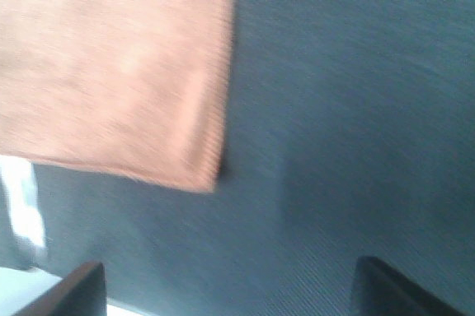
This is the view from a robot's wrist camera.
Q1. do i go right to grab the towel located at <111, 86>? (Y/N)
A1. N

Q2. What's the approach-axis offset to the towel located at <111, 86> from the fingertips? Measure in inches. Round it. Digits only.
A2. 5

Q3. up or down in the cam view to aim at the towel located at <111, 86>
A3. up

